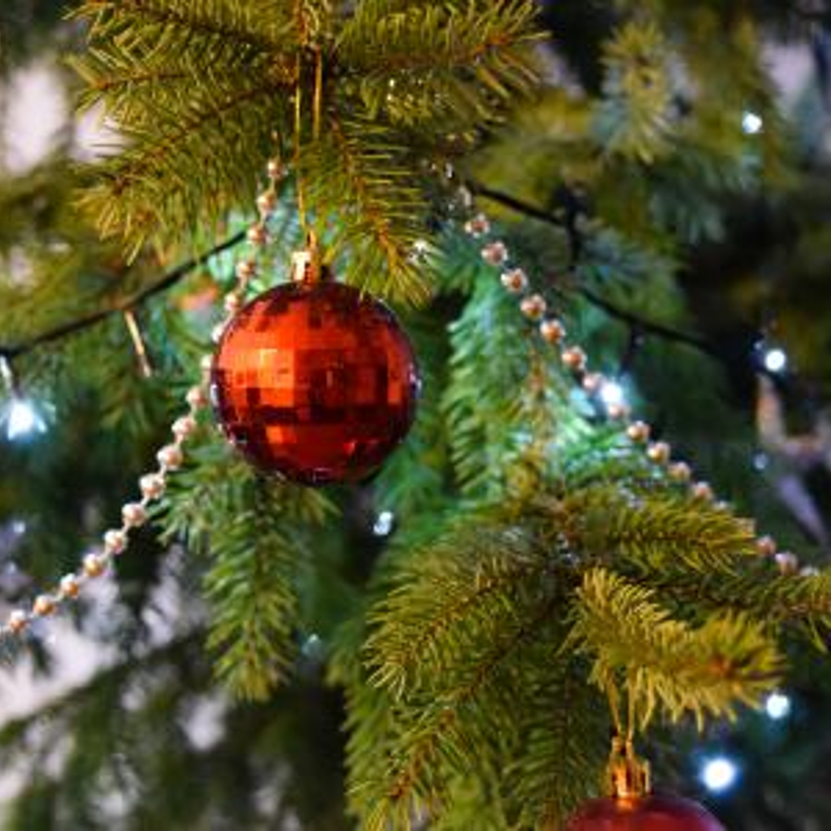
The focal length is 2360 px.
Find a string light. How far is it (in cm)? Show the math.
Location: (18, 405)
Edge pixels: (1, 355), (29, 436)
Size in the image = sqrt((29 - 1)^2 + (436 - 355)^2) = 86 px
Real size ≈ 3.1 cm
Distance from the camera = focal length * real size / size in the image = 2360 * 3.1 / 86 = 85.1 cm
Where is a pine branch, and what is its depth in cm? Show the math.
Location: (247, 563)
Edge pixels: (228, 450), (264, 696)
Size in the image = sqrt((264 - 228)^2 + (696 - 450)^2) = 249 px
Real size ≈ 8.5 cm
Distance from the camera = focal length * real size / size in the image = 2360 * 8.5 / 249 = 80.6 cm
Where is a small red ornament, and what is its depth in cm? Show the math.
Location: (314, 380)
Edge pixels: (278, 286), (355, 480)
Size in the image = sqrt((355 - 278)^2 + (480 - 286)^2) = 209 px
Real size ≈ 5.9 cm
Distance from the camera = focal length * real size / size in the image = 2360 * 5.9 / 209 = 66.6 cm
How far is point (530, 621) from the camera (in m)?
0.697
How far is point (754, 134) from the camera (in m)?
0.984
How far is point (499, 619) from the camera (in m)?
0.695
